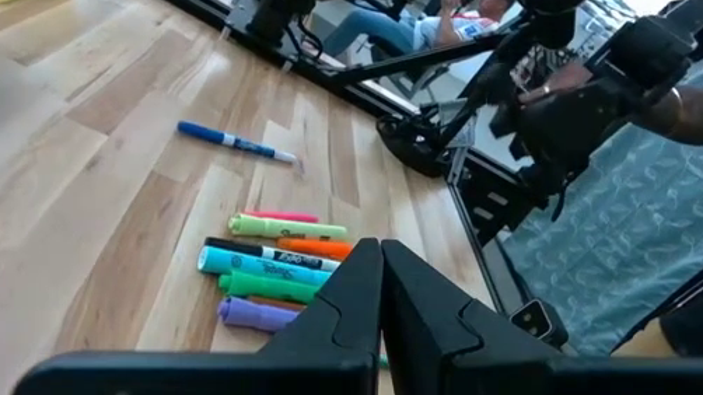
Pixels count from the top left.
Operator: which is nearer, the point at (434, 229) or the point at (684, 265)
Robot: The point at (434, 229).
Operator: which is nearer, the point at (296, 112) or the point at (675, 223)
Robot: The point at (296, 112).
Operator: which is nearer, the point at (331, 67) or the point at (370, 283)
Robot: The point at (370, 283).
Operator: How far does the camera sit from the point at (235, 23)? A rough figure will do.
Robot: About 72 centimetres.
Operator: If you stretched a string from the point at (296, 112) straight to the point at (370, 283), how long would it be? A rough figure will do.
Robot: About 60 centimetres.
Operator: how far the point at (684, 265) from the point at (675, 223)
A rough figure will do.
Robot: About 22 centimetres.
